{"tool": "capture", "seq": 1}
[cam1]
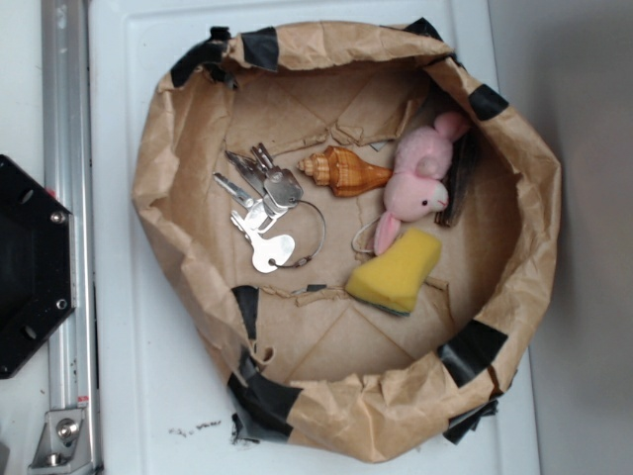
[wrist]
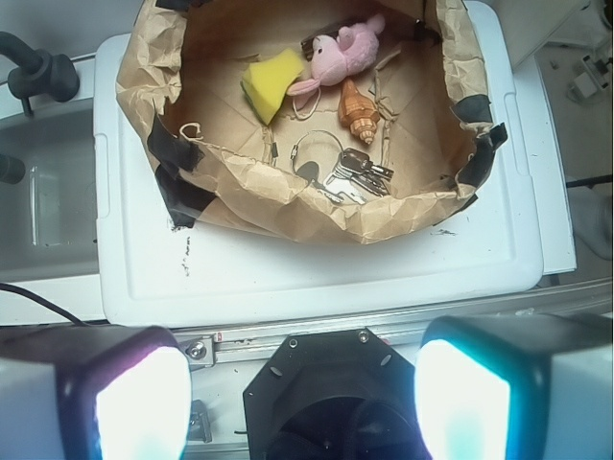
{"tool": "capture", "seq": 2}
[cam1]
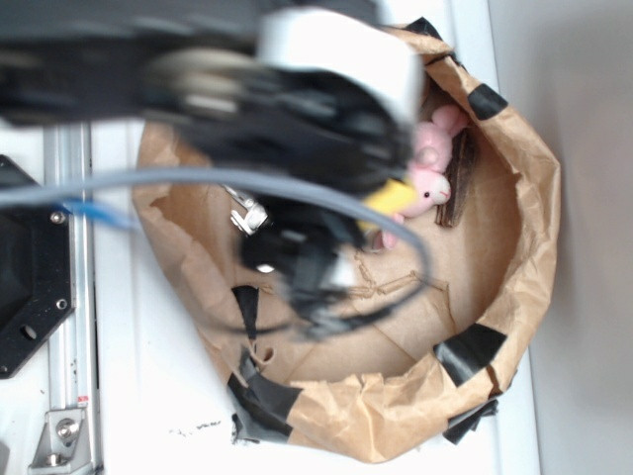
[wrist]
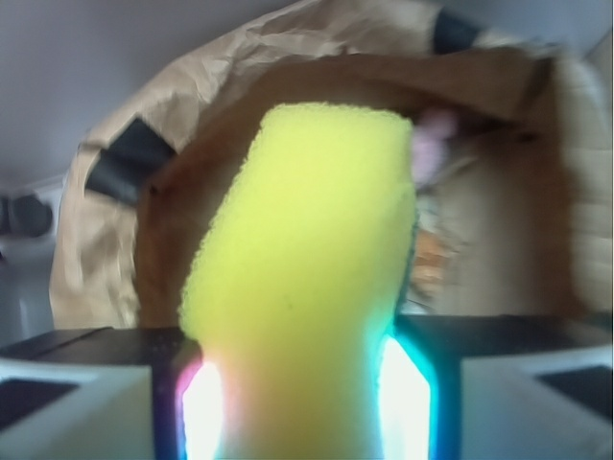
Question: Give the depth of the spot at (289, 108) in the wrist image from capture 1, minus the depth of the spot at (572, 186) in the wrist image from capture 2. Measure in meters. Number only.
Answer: 0.183

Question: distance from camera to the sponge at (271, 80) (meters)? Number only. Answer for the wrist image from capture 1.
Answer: 0.287

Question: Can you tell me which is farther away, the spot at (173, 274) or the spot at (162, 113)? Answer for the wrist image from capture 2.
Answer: spot at (173, 274)

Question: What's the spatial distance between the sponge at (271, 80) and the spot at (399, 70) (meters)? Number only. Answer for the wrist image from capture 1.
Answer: 0.124

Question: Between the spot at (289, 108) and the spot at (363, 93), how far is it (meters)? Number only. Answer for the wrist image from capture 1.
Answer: 0.073

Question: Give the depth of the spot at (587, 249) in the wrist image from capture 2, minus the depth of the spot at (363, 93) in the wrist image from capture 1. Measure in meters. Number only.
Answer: -0.188

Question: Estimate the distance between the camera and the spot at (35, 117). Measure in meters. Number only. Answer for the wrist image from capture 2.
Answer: 0.221

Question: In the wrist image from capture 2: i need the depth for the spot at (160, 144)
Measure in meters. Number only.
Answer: 0.150

